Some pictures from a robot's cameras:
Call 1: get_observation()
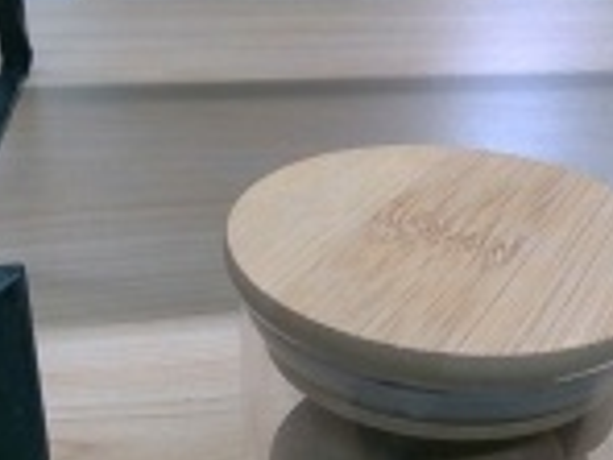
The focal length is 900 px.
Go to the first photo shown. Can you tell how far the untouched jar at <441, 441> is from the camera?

4.8 inches

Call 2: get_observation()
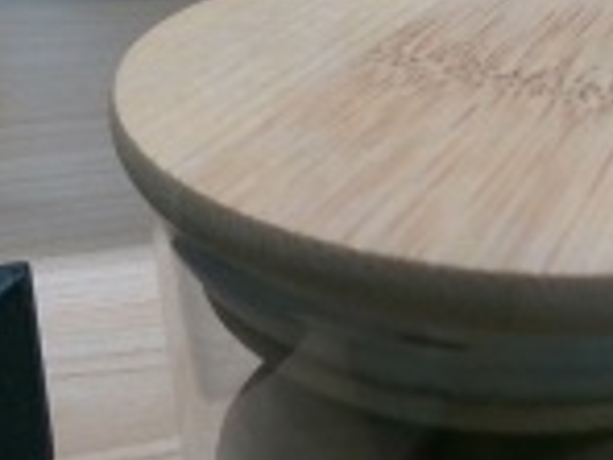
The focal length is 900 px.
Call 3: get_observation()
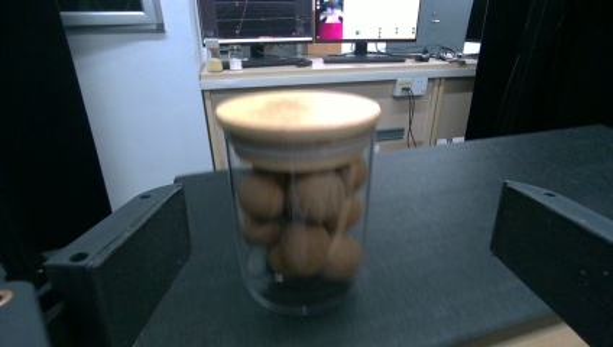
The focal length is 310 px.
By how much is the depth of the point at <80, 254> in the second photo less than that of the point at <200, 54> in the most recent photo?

47.3 inches

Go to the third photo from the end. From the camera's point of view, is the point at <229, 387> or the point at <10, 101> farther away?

The point at <10, 101>

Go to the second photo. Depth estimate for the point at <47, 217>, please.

9.6 inches

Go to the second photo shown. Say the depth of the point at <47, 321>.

8.1 inches

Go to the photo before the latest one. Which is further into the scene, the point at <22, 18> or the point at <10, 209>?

The point at <22, 18>

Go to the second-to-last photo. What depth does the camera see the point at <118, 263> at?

8.8 inches

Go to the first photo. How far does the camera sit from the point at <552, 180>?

6.3 inches

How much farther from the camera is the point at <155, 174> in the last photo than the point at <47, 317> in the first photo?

48.2 inches

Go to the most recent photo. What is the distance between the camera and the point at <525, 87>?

53.4 inches

